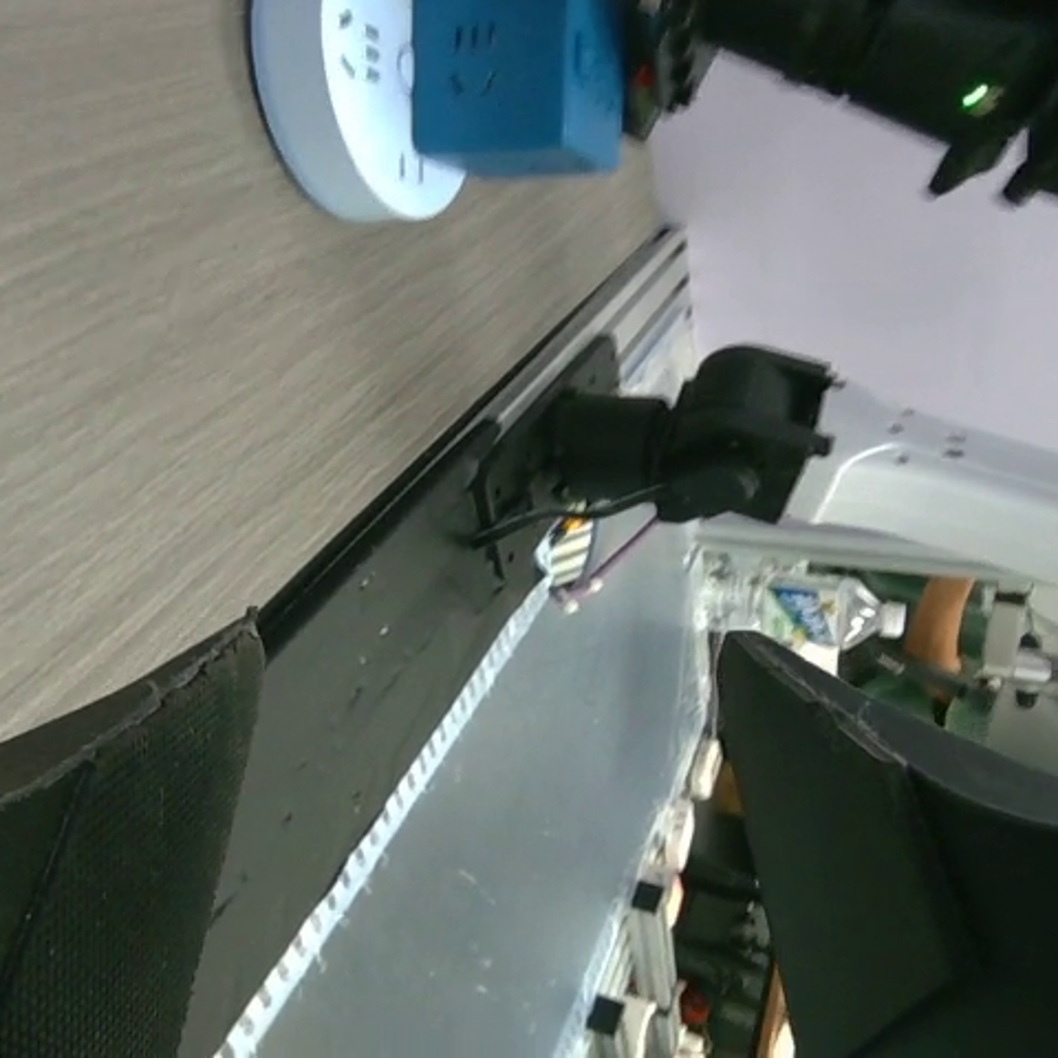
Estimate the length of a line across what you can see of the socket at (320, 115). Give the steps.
True size ≈ 5.2 cm
Opposite edges: (270, 131), (411, 87)
Size in pixels = sqrt((411 - 270)^2 + (131 - 87)^2) = 148 px
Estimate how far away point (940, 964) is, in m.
0.072
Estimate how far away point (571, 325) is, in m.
0.538
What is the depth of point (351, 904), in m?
0.372
